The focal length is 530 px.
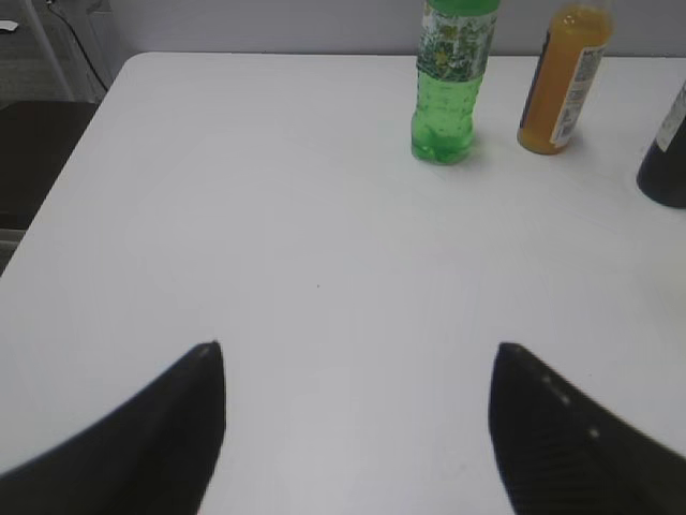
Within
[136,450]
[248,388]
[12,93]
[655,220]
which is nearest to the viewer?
[136,450]

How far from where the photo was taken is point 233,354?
0.350m

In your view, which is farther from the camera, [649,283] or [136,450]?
[649,283]

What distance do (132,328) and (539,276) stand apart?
298 millimetres

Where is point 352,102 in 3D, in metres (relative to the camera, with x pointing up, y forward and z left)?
(0.146, 0.560, -0.010)

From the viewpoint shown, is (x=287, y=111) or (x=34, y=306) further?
(x=287, y=111)

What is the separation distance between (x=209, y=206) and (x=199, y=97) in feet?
0.561

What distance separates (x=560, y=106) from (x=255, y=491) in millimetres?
384

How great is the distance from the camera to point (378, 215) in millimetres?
444

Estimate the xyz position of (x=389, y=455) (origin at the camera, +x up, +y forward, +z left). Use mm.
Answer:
(-125, 309, -27)

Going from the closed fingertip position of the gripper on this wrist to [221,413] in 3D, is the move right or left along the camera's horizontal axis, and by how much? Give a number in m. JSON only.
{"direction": "left", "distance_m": 0.030}

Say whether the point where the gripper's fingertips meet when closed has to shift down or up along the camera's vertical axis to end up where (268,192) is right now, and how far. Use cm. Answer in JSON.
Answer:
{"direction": "up", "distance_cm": 7.7}

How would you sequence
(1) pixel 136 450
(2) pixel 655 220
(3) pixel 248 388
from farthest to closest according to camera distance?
(2) pixel 655 220 > (3) pixel 248 388 > (1) pixel 136 450

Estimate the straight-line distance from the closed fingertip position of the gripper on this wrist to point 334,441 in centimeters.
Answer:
21.1

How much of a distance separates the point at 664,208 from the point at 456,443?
294mm

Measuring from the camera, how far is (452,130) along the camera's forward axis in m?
0.464

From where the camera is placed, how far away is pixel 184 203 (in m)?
0.448

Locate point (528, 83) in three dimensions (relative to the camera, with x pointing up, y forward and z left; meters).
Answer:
(0.176, 0.595, -0.208)

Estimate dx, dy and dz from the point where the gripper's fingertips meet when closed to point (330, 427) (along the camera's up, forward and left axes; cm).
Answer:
(-7.7, 19.9, 1.0)

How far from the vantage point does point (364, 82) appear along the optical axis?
0.588 metres

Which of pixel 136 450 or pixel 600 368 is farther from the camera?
pixel 600 368

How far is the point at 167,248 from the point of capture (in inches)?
16.25

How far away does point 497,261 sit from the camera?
413mm

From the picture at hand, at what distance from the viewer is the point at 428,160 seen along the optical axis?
491 mm

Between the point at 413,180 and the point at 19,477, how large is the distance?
16.88 inches

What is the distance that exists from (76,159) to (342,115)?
25.5 cm

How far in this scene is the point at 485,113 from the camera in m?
0.553
